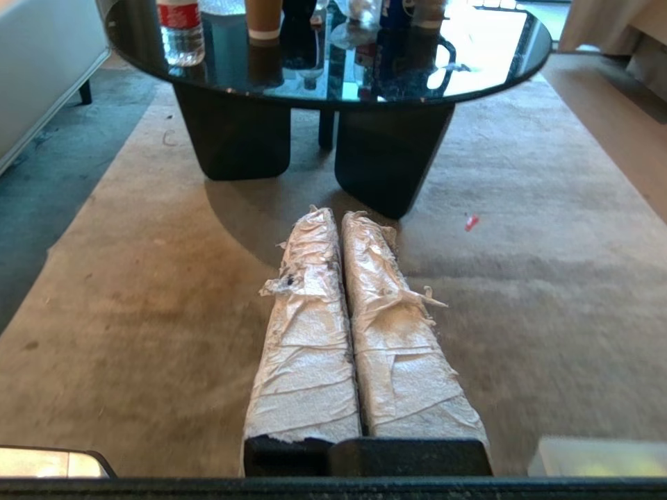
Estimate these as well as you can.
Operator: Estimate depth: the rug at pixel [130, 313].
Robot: 34.0 inches
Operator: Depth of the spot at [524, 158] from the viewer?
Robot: 54.8 inches
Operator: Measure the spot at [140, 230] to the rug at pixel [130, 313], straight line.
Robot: 9.9 inches
